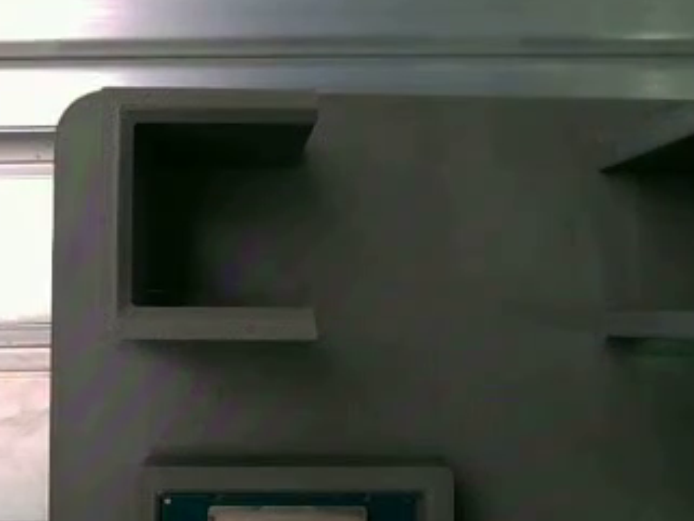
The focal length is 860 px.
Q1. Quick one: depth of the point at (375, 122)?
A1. ~17.2 centimeters

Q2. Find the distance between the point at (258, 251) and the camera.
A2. ~16.8 centimeters

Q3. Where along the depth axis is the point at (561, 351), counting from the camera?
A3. ~17.4 centimeters

